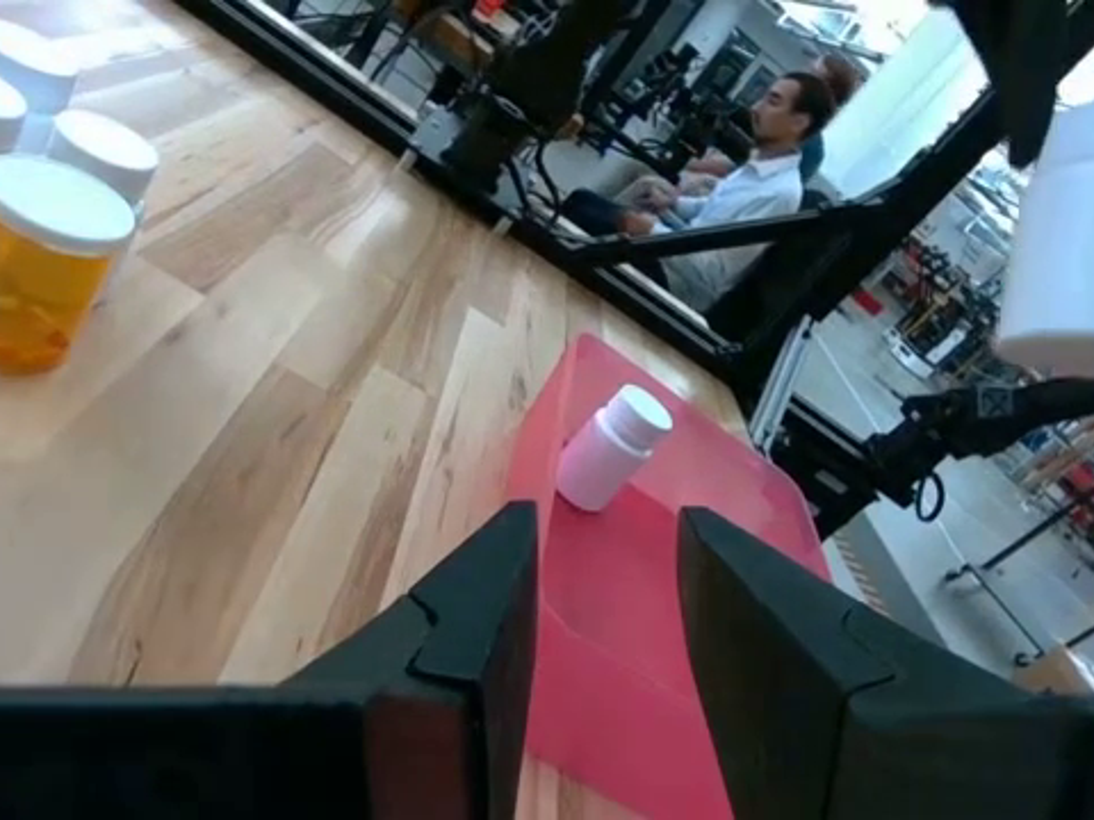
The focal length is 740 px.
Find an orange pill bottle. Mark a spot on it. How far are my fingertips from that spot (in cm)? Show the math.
Where the fingertips would meet: at (618, 545), depth ≈ 11.0 cm
Orange pill bottle: at (55, 219), depth ≈ 24.2 cm
Forward = object depth − fingertip depth = 24.2 − 11.0 = 13.2 cm
Right of the fingertips ≈ -17.4 cm
Down from the fingertips ≈ -8.4 cm
Total distance = √(forward² + right² + down²) = √(13.2² + (-17.4)² + (-8.4)²) = 23.4 cm
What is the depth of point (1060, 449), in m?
3.647
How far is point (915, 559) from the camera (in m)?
3.160
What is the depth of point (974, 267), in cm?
382.7
